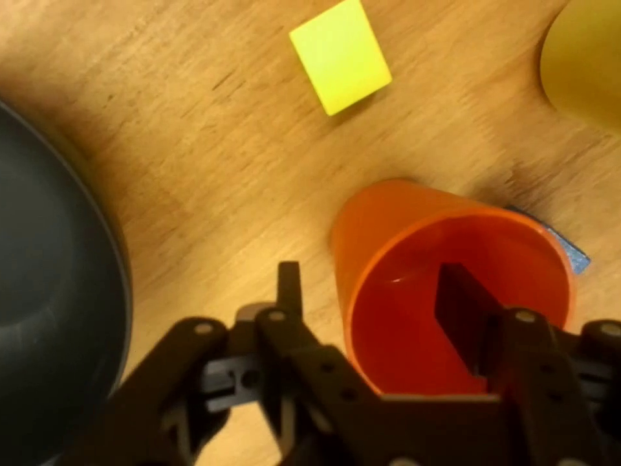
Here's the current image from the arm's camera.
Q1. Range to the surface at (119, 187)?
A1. 0.210 meters

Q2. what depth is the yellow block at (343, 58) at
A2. 0.178 meters

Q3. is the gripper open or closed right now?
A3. The gripper is open.

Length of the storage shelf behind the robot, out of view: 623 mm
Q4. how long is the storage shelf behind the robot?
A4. The storage shelf is 623 mm long.

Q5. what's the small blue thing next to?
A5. The small blue thing is next to the orange cup.

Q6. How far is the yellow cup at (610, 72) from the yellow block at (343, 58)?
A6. 0.091 meters

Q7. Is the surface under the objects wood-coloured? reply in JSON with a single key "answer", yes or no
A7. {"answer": "yes"}

